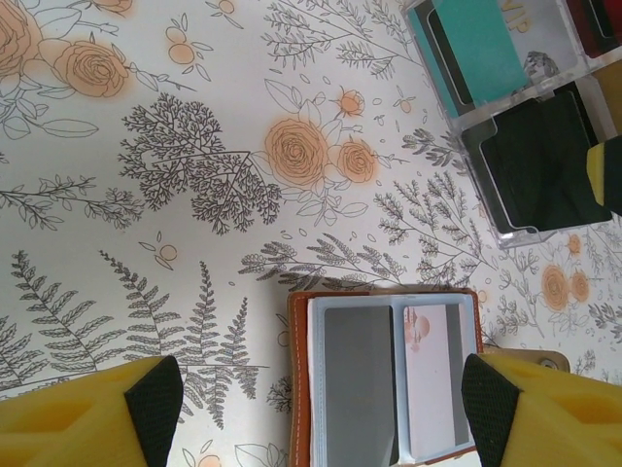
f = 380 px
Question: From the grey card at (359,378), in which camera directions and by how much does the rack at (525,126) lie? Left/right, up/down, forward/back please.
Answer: 12.2cm right / 14.9cm up / 6.1cm forward

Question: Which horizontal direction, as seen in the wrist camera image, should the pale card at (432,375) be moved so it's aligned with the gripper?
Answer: Left

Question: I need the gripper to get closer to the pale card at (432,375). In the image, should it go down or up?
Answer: Down

